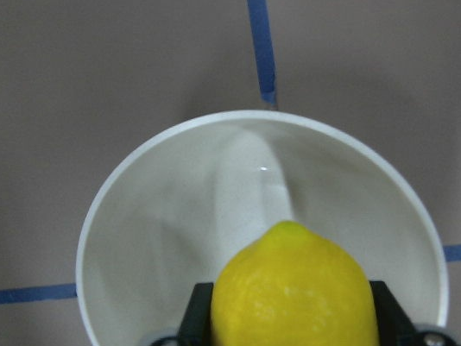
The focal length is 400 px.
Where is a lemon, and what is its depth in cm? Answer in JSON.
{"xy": [293, 302], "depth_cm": 12.3}
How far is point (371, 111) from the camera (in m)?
0.216
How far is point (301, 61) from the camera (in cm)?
21.6
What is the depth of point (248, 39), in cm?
21.7
